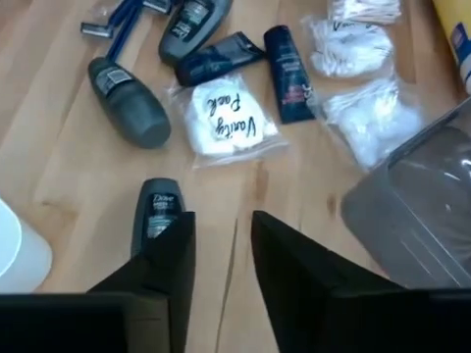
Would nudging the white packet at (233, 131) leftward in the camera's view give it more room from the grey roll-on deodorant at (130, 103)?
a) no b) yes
a
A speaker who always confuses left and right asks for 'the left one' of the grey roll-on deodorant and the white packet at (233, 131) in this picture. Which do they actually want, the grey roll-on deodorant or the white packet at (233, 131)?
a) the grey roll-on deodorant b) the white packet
b
